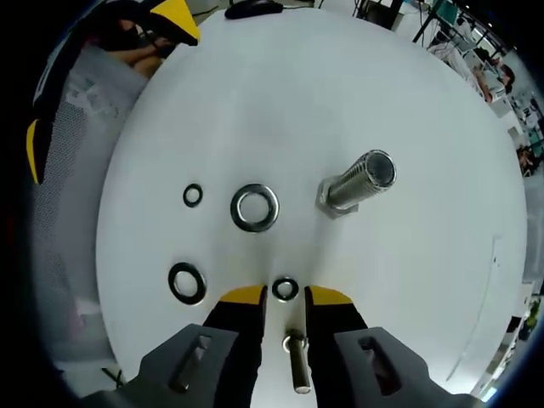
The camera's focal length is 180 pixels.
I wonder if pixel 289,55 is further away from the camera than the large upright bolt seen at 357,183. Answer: Yes
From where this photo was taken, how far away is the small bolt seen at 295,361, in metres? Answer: 0.086 metres
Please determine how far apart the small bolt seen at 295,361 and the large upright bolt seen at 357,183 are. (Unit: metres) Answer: 0.115 metres
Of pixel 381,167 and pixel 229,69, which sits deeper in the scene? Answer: Pixel 229,69
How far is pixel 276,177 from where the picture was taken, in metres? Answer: 0.133 metres
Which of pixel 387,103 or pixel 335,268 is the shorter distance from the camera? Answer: Pixel 335,268
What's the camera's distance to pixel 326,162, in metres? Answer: 0.135 metres
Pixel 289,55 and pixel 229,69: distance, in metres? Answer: 0.072 metres
